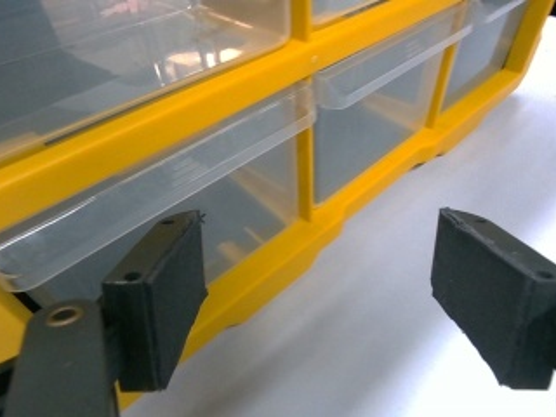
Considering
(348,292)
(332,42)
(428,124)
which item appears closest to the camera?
(332,42)

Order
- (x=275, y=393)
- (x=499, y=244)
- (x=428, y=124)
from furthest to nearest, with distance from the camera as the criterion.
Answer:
(x=428, y=124)
(x=275, y=393)
(x=499, y=244)

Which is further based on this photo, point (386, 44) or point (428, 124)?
point (428, 124)

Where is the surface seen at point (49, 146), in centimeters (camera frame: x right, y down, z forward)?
(-5.7, -1.5, 9.6)

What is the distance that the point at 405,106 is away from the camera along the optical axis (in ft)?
0.732

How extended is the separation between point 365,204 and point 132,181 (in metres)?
0.152

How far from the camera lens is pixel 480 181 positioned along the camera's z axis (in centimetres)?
25.1

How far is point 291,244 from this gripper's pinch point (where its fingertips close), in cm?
7.9

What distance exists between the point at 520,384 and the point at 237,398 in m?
0.124

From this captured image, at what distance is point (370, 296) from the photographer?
0.643ft

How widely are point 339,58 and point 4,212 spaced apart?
121 millimetres

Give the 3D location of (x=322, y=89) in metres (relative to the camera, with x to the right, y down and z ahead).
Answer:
(0.018, -0.047, 0.148)

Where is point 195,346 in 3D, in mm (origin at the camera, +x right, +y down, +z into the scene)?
(-36, 61, 169)

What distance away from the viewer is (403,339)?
0.587 feet

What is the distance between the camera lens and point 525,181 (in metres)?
0.248

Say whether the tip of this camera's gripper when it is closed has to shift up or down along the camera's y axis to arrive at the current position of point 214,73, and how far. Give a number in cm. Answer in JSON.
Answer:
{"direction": "up", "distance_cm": 5.0}

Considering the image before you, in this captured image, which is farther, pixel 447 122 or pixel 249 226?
pixel 447 122

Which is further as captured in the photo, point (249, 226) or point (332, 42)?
point (249, 226)

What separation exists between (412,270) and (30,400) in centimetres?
18.9

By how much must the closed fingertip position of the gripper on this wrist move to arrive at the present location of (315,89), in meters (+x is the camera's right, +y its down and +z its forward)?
(0.001, -0.054, 0.034)

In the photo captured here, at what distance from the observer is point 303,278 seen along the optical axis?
20.6 cm

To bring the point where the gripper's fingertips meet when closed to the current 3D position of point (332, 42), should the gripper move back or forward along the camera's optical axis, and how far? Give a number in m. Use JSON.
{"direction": "forward", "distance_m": 0.028}

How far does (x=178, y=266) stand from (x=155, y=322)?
1.5 cm

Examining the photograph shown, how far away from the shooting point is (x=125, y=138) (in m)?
0.103

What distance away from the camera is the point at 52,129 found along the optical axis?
9.6 cm

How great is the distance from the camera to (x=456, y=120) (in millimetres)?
261
